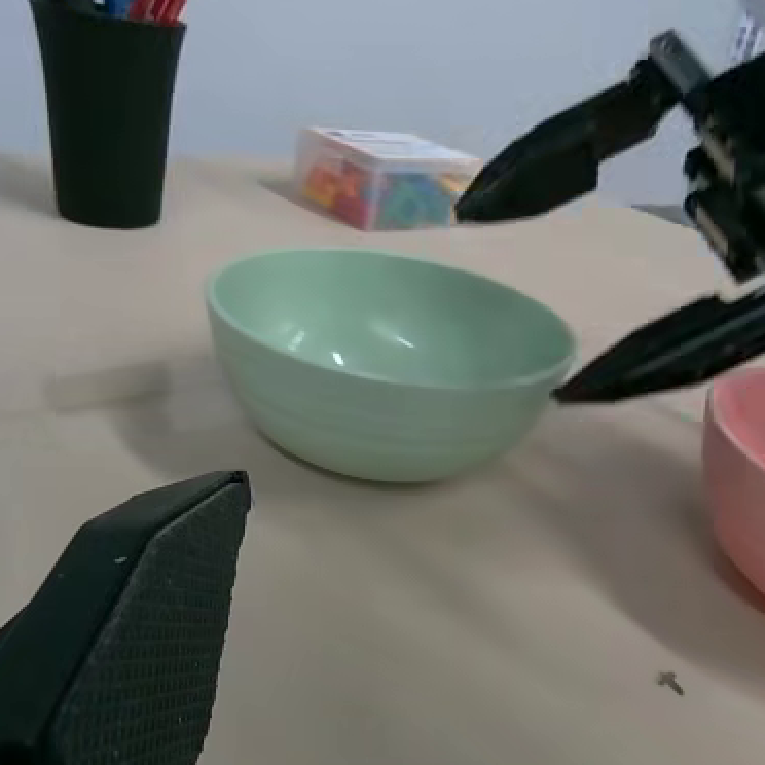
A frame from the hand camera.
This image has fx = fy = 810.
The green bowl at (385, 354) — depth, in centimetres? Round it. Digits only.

36

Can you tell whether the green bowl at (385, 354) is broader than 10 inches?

No.

